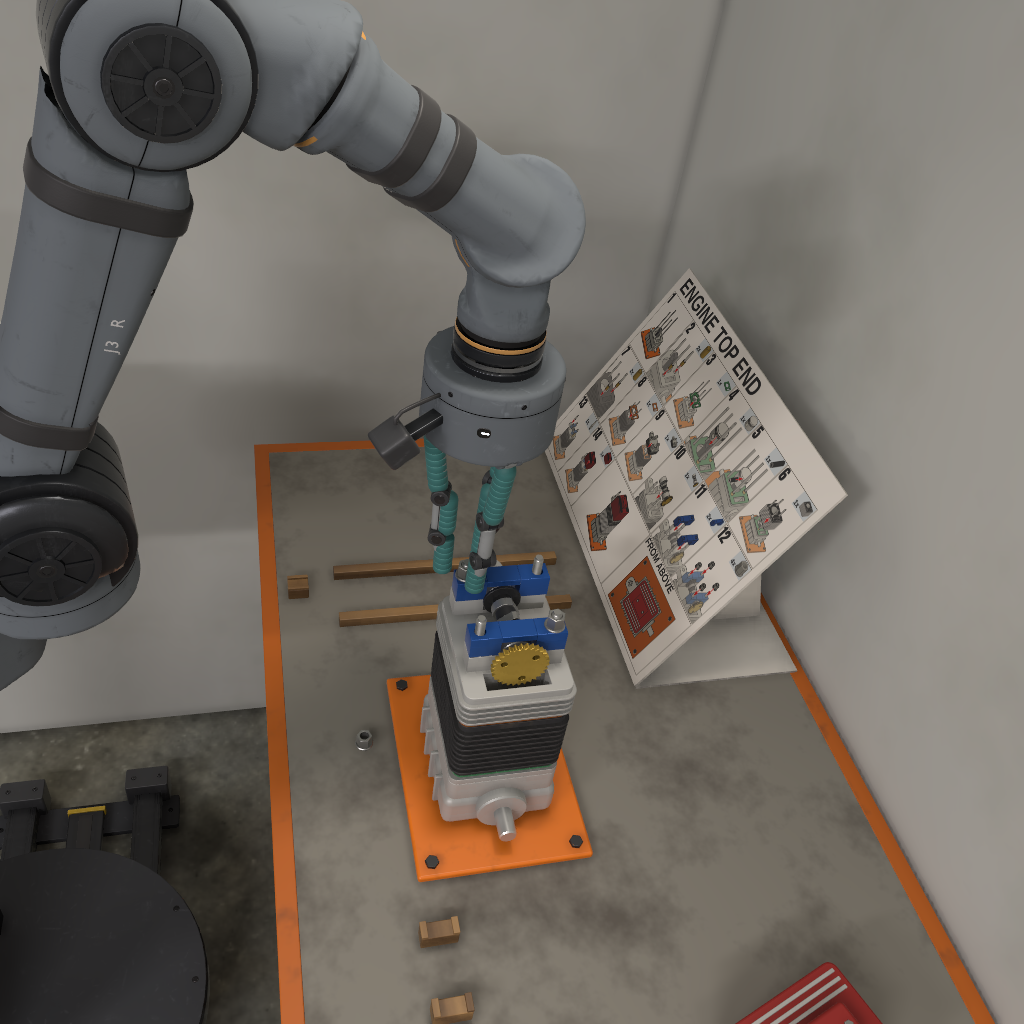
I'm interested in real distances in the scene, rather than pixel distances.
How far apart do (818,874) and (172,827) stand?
3.947 ft

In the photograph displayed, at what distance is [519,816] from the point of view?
889 mm

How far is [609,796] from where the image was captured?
0.941 meters

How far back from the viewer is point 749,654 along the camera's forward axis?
3.595 ft

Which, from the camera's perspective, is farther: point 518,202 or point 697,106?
point 697,106

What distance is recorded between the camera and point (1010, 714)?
0.796m

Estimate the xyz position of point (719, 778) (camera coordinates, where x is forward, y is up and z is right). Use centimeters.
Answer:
(97.2, -26.4, 20.5)

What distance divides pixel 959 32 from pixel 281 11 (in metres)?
0.609

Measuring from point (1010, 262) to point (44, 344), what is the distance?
0.693m

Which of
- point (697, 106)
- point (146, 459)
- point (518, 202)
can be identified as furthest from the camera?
point (146, 459)

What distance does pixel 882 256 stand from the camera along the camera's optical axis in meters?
0.925

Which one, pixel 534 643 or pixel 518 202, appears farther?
pixel 534 643

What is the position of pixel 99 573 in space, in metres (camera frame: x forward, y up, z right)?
(0.598, -0.037, -0.251)

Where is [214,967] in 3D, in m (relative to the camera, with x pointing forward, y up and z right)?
(1.547, -0.717, -0.468)

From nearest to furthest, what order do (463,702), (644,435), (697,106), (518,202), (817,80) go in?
(518,202), (463,702), (817,80), (644,435), (697,106)

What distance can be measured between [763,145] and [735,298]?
0.179 metres

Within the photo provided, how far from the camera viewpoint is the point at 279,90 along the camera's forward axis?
0.479m

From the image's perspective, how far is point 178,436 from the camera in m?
1.451

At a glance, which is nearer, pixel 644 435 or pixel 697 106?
pixel 644 435

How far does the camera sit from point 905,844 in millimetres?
939

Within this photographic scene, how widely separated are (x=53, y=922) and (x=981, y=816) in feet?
3.826

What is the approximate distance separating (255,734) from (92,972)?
617 millimetres

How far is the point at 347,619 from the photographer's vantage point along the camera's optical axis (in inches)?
41.29
